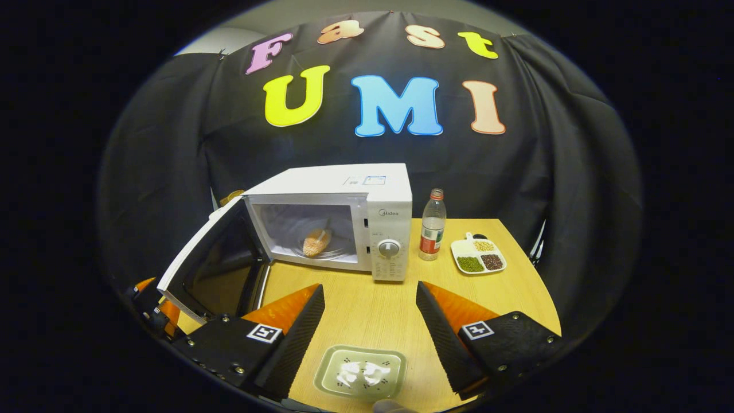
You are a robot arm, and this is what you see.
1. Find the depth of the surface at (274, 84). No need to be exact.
55 cm.
